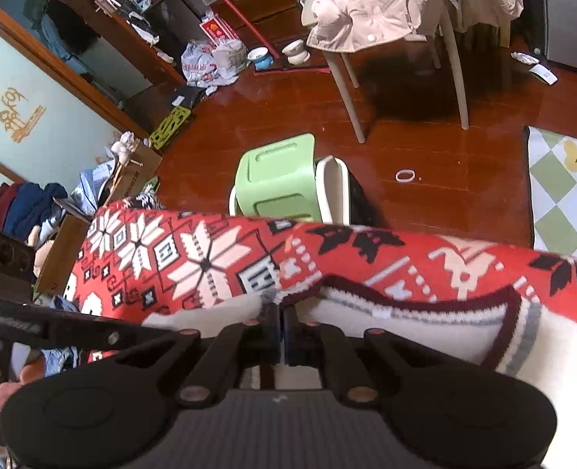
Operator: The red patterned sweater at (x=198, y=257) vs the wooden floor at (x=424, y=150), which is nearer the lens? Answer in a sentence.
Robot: Comparing the red patterned sweater at (x=198, y=257) with the wooden floor at (x=424, y=150), the nearer to the camera is the red patterned sweater.
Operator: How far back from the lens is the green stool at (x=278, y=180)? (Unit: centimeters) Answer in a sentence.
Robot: The distance between the lens and the green stool at (x=278, y=180) is 50.6 centimetres.
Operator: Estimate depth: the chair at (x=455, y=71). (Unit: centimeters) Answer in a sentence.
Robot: The scene depth at the chair at (x=455, y=71) is 55.6 centimetres.
